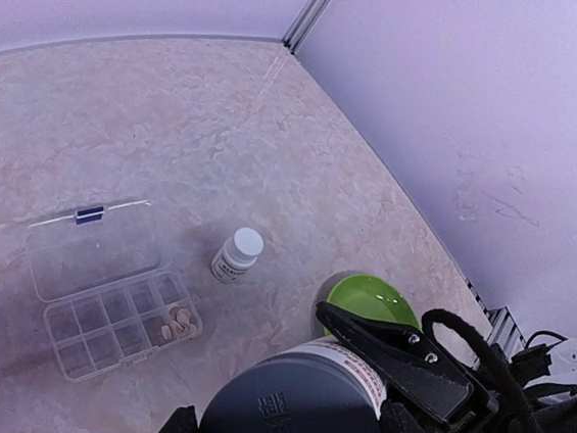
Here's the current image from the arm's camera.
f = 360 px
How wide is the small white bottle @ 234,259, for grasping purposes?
About 3.2 cm across.

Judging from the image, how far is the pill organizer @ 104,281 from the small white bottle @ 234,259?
It comes to 12.1 cm.

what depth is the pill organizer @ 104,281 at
Looks like 29.5 cm.

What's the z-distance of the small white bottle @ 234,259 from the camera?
Roughly 32.4 cm.

